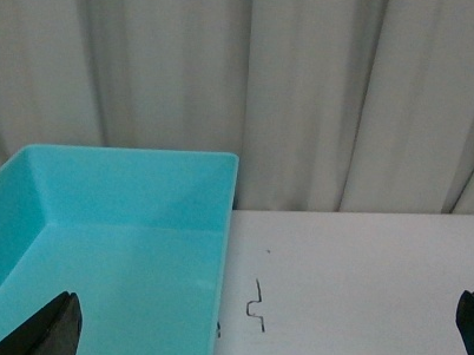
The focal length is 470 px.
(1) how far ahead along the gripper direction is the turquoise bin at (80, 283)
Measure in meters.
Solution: Around 0.289 m
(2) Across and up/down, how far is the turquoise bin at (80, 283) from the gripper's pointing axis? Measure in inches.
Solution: 5.9 in left, then 9.6 in down
